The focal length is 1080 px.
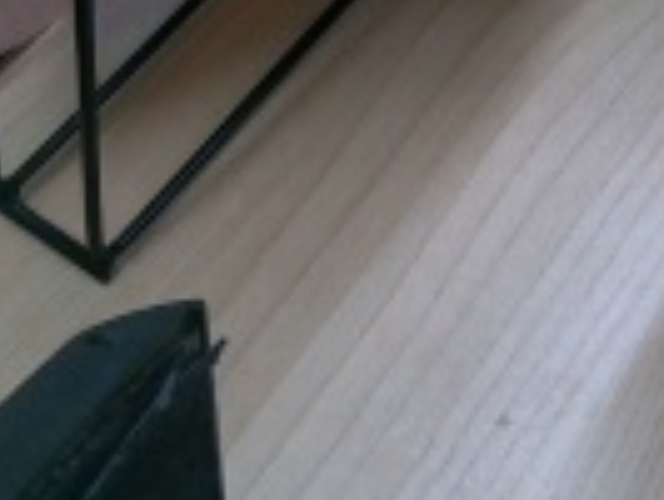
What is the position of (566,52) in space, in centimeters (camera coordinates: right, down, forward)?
(5.7, -4.7, 25.6)

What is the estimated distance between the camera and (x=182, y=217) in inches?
9.97

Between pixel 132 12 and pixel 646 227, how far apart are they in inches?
5.52

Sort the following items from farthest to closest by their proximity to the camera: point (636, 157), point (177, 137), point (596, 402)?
point (177, 137) → point (636, 157) → point (596, 402)

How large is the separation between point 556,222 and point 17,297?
0.394 feet

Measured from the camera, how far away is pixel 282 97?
26.4 centimetres

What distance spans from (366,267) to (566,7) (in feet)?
0.273

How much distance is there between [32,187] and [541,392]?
12.8cm

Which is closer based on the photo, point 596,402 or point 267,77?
point 596,402

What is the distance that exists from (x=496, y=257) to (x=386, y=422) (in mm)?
44

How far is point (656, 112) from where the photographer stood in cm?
24.3

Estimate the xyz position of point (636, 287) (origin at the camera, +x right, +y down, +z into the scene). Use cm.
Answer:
(6.5, 0.8, 22.4)

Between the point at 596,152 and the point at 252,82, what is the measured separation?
0.278 ft

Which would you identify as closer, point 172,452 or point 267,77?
point 172,452

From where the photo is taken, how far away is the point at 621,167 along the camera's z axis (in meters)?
0.238

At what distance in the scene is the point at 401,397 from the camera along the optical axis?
223 millimetres

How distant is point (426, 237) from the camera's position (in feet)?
0.784

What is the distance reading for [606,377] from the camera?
216mm

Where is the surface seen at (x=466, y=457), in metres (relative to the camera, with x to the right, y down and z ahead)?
(0.027, 0.042, 0.214)

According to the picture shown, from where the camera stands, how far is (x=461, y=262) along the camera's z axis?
0.235 m

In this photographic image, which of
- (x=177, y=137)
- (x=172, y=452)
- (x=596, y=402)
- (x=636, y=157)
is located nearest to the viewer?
(x=172, y=452)

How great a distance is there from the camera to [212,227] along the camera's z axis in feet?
0.823

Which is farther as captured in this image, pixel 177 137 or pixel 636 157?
pixel 177 137
